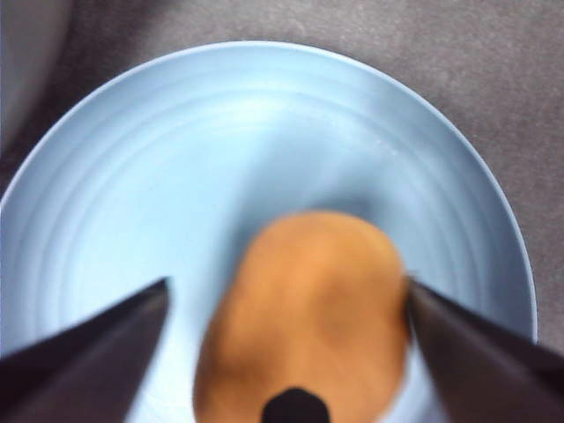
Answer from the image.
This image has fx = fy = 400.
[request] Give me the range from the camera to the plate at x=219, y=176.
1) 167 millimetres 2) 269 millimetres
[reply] 1) 167 millimetres
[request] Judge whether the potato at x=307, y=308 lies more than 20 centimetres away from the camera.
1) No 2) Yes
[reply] 1) No
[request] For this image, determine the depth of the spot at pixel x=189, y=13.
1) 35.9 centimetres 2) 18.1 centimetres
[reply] 2) 18.1 centimetres
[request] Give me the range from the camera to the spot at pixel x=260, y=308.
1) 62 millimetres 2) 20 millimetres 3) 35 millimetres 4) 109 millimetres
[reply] 4) 109 millimetres
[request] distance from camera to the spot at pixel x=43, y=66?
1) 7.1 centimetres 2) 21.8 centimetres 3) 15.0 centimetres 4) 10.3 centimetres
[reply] 3) 15.0 centimetres
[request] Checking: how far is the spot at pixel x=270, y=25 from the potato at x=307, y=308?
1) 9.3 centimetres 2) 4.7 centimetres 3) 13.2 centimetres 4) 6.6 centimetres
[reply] 3) 13.2 centimetres
